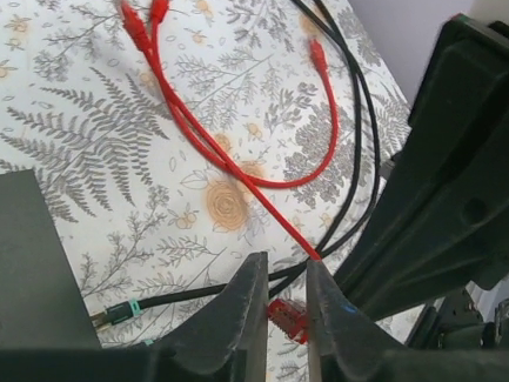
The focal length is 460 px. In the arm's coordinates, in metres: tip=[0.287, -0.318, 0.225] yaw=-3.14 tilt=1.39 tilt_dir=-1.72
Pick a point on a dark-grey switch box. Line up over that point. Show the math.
Dark-grey switch box: at (1, 289)
Spot straight below the gripper: (79, 346)
Offset right in the picture: about -0.054 m
Offset up in the picture: about 0.020 m
Picture right, in the arm's axes = (cos(yaw), sin(yaw)) = (cos(-3.14), sin(-3.14)) = (-1.000, -0.002)
Picture up, in the arm's axes = (-sin(yaw), cos(yaw)) = (0.002, -1.000)
Move = offset right * picture right + offset up * picture up = -0.054 * (-1.000, -0.002) + 0.020 * (0.002, -1.000) = (0.054, -0.020) m
New position = tip + move = (0.287, -0.318) + (0.054, -0.020) = (0.341, -0.338) m
Distance to move = sqrt(0.054^2 + (-0.020)^2) = 0.058 m
Lined up before the move (within 0.02 m)? 0.058 >= 0.02, so no
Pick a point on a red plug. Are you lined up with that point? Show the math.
Red plug: at (134, 25)
Spot straight below the gripper: (79, 346)
Offset right in the picture: about -0.015 m, after correcting for the viewing angle (in raw pixels, the point is right of the landing spot)
Offset up in the picture: about 0.252 m
Picture right, in the arm's axes = (cos(yaw), sin(yaw)) = (cos(-3.14), sin(-3.14)) = (-1.000, -0.002)
Picture up, in the arm's axes = (-sin(yaw), cos(yaw)) = (0.002, -1.000)
Move = offset right * picture right + offset up * picture up = -0.015 * (-1.000, -0.002) + 0.252 * (0.002, -1.000) = (0.016, -0.252) m
New position = tip + move = (0.287, -0.318) + (0.016, -0.252) = (0.303, -0.570) m
Distance to move = sqrt(0.016^2 + (-0.252)^2) = 0.253 m
Lined up (within 0.02 m)? 0.253 >= 0.02, so no
